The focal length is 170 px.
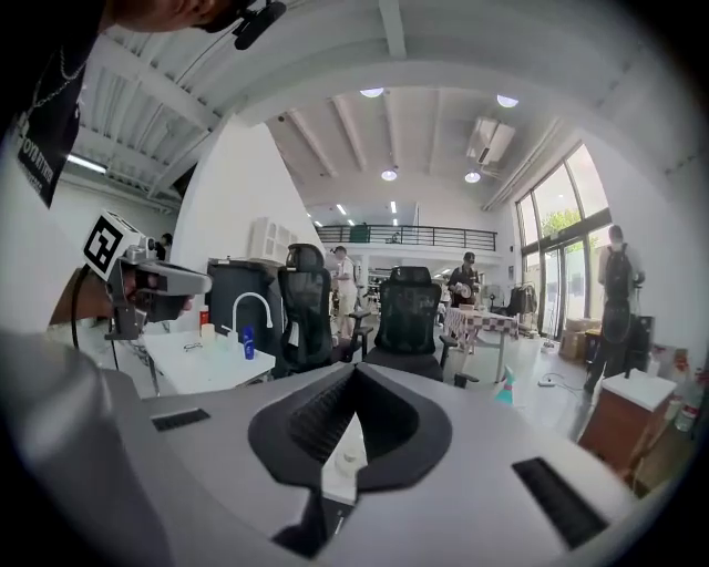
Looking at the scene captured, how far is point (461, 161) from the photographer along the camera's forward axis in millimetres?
4562

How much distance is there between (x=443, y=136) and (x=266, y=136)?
16.268 feet

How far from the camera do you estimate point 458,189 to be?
569.7 cm

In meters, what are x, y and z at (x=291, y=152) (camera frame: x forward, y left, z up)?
(5.417, 2.549, 5.137)

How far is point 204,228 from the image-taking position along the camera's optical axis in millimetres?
1456

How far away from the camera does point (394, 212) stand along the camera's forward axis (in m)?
6.952

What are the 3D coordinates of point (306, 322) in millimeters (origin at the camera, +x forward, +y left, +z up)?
(1074, 333, -275)

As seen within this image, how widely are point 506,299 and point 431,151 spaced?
18.510 feet

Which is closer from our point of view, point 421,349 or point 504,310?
point 421,349

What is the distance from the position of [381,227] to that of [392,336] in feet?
20.265

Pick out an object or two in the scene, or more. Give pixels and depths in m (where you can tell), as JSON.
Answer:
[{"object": "blue bottle", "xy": [246, 341], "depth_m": 0.758}, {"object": "teal spray bottle", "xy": [505, 387]}]

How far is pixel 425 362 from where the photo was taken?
1.032 metres

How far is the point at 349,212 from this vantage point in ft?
23.752

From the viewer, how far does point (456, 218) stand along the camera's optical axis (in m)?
5.776

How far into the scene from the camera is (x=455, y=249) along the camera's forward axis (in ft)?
18.520

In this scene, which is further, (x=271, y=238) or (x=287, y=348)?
(x=271, y=238)

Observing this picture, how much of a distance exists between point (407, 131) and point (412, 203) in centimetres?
282.2

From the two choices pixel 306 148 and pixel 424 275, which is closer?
pixel 424 275
